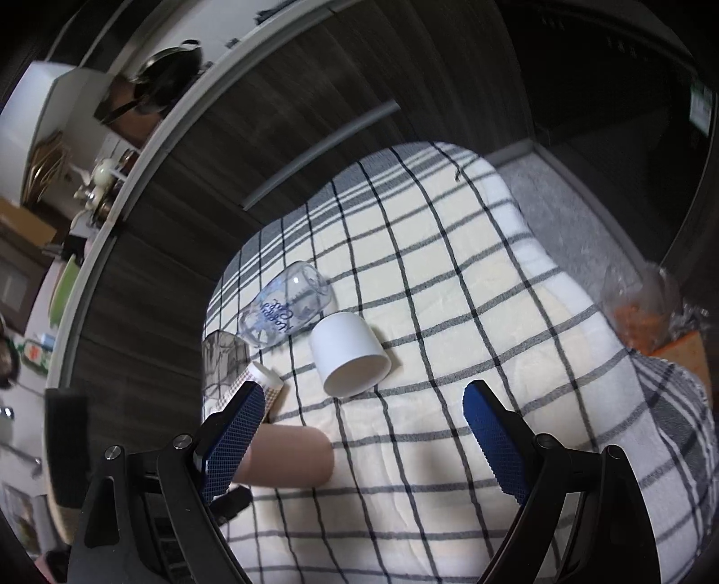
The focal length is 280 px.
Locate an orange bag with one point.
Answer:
[647,310]

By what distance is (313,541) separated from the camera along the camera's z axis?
0.747ft

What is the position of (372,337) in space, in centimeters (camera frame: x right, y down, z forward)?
(0.8, 2.6, 25.3)

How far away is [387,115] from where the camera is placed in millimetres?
640

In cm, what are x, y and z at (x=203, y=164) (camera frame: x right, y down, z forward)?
(-47.5, -43.2, 64.0)

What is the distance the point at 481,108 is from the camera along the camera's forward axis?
0.632m

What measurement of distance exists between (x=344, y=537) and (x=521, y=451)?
25.7 cm

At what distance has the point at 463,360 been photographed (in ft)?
0.785

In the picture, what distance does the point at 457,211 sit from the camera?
0.998ft

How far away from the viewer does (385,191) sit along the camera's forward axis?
0.383 m

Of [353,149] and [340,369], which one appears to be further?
[353,149]

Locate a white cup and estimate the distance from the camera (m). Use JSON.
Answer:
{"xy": [348, 360], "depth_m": 0.227}

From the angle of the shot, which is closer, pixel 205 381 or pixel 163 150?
pixel 205 381

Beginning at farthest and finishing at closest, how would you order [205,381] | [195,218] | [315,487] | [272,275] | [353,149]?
[195,218] > [353,149] > [272,275] > [205,381] > [315,487]

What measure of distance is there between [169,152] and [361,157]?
23.33 inches

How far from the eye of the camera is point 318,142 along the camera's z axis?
68.7 centimetres

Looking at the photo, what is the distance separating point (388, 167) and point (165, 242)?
0.899m

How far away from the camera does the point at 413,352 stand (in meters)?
0.270

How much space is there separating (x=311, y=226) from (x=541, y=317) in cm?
36.8
